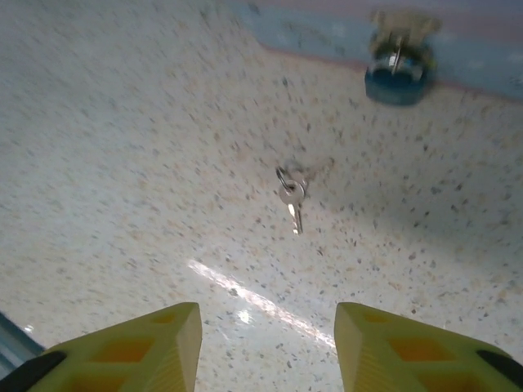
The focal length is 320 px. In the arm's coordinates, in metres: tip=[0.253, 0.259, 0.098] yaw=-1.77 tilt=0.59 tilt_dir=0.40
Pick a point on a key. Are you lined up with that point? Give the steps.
Key: pixel (290, 198)
Spot straight below the gripper: (323, 264)
Offset right in the picture ≈ -0.019 m
Offset up in the picture ≈ 0.036 m
Picture right, in the arm's axes = (cos(yaw), sin(yaw)) = (cos(-1.77), sin(-1.77)) = (-0.198, -0.980)
Picture up, in the arm's axes = (-sin(yaw), cos(yaw)) = (0.980, -0.198)
Move = offset right · picture right + offset up · picture up = -0.019 · (-0.198, -0.980) + 0.036 · (0.980, -0.198) = (0.039, 0.011) m
New position = tip + move = (0.253, 0.259) + (0.039, 0.011) = (0.292, 0.270) m
Length of the move = √(0.039² + 0.011²) = 0.041 m
Lined up (within 0.02 m)? 0.041 ≥ 0.02, so no
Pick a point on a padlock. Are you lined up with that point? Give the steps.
Padlock: pixel (398, 69)
Spot straight below the gripper: (323, 264)
Offset right in the picture ≈ 0.038 m
Offset up in the picture ≈ 0.086 m
Picture right, in the arm's axes = (cos(yaw), sin(yaw)) = (cos(-1.77), sin(-1.77)) = (-0.198, -0.980)
Picture up, in the arm's axes = (-sin(yaw), cos(yaw)) = (0.980, -0.198)
Move = offset right · picture right + offset up · picture up = 0.038 · (-0.198, -0.980) + 0.086 · (0.980, -0.198) = (0.077, -0.054) m
New position = tip + move = (0.253, 0.259) + (0.077, -0.054) = (0.330, 0.205) m
Length of the move = √(0.077² + (-0.054)²) = 0.094 m
Lined up (within 0.02 m)? 0.094 ≥ 0.02, so no
